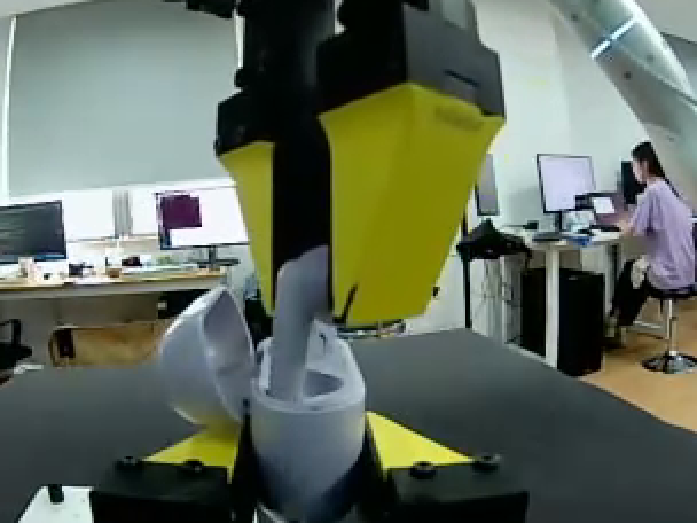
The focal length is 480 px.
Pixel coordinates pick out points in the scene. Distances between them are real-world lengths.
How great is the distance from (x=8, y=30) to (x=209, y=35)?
148.1 cm

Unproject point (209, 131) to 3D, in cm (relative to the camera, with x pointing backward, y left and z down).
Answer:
(-278.6, 84.0, -78.9)

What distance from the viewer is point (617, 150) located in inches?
129.36

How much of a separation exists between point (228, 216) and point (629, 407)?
2464 millimetres

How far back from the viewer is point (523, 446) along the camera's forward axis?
343mm

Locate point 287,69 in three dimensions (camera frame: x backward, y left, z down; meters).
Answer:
(-0.099, 0.013, -0.042)

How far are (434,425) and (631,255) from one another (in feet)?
10.080

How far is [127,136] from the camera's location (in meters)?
2.681

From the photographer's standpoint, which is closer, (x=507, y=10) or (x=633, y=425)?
(x=633, y=425)

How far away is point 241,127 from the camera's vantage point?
0.332 ft

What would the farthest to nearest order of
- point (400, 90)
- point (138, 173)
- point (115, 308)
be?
point (138, 173), point (115, 308), point (400, 90)

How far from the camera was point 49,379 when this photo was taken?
0.547 metres

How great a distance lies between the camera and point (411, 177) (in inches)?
2.80

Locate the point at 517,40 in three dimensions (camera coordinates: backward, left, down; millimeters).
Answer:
(-2961, -1200, -1509)

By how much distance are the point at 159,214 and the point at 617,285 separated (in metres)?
2.679

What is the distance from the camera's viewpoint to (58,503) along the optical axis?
25.6cm

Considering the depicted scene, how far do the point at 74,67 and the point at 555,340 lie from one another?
3.293 metres

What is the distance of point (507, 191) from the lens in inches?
118.82

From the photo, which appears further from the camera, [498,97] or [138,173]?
[138,173]

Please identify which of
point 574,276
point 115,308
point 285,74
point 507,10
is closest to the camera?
point 285,74

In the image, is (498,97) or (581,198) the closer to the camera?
(498,97)

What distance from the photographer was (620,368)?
222.1 cm

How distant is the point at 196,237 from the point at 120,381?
7.042ft
